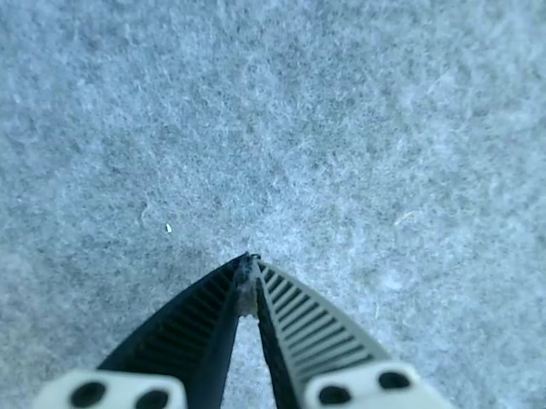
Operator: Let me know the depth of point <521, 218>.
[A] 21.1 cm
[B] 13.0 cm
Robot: [B]
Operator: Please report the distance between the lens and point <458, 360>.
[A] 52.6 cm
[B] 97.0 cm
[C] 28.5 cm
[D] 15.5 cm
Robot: [D]
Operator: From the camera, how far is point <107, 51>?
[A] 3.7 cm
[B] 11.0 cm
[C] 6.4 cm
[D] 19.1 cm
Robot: [B]
